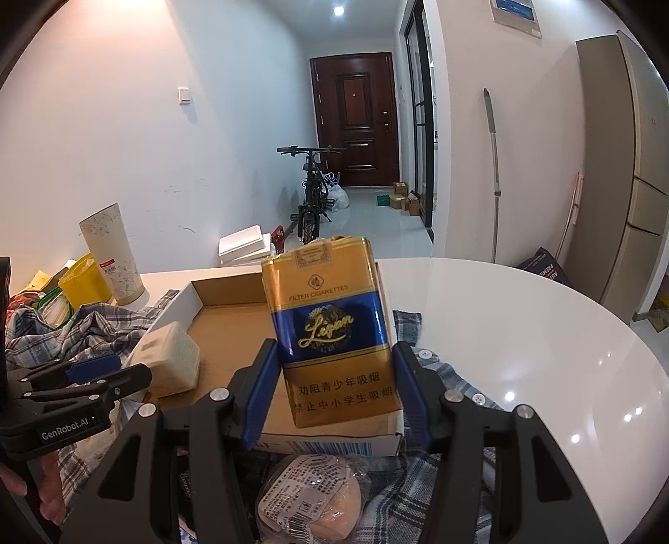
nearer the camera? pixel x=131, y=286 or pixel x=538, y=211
pixel x=131, y=286

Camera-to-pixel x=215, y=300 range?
30.9 centimeters

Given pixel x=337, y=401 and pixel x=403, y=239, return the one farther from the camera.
pixel x=403, y=239

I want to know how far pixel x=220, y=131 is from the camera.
123.7 centimeters

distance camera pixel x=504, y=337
23.0 centimeters

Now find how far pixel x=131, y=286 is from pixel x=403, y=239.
213.1 centimeters

